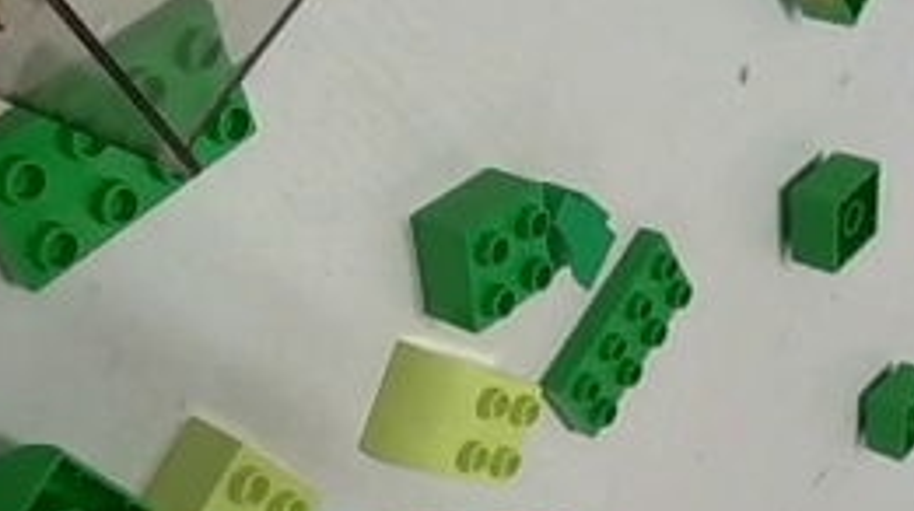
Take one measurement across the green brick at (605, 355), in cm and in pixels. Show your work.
Physical span ≈ 6.5 cm
Opposite edges: (564, 419), (673, 252)
Span in pixels = √((673 - 564)² + (419 - 252)²) = 199 px
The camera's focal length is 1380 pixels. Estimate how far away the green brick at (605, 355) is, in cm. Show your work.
Distance = focal length × physical span / span in pixels = 1380 × 6.5 / 199 = 45.1 cm
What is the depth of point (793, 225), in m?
0.51
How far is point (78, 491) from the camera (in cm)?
29.1
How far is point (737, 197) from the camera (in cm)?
48.5
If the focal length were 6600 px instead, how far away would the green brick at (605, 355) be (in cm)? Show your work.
Distance = focal length × physical span / span in pixels = 6600 × 6.5 / 199 = 215.6 cm
